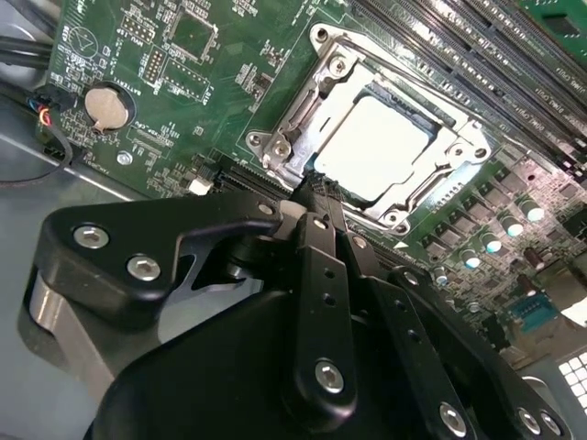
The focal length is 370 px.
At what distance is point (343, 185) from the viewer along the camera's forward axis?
0.593 ft

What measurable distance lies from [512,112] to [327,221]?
10.4cm

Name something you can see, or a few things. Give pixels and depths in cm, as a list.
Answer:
- pale cpu (371, 147): 16.8 cm

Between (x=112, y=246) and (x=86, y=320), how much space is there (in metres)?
0.014

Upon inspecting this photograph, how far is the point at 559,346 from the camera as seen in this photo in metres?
0.211

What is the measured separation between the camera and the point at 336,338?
7.1 centimetres

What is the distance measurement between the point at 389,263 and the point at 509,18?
13.2 centimetres

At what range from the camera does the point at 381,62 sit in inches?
5.97

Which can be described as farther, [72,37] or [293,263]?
[72,37]

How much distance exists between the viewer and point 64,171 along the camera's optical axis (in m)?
0.184

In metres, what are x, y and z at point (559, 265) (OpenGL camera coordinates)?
(0.156, -0.027, -0.209)

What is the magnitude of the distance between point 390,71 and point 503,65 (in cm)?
4.6

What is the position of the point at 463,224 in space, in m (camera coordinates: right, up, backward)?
(0.091, -0.003, -0.191)

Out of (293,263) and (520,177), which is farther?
(520,177)

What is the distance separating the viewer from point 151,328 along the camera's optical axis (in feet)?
0.235

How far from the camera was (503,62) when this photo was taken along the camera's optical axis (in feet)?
0.488

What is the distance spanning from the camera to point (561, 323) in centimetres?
21.5
